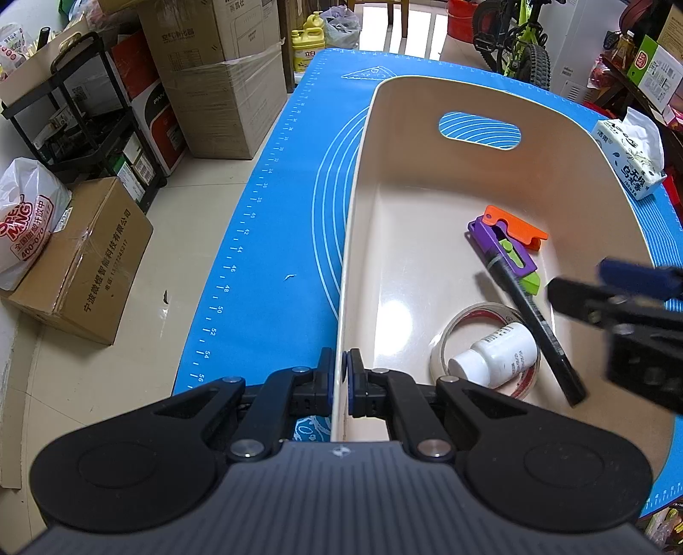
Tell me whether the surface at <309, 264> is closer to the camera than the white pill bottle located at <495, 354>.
No.
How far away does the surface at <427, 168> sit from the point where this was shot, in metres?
0.288 metres from the camera.
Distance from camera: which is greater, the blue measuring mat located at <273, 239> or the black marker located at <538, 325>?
Farther: the blue measuring mat
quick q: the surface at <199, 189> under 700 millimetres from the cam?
No.
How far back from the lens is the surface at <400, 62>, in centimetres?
44.8 centimetres.
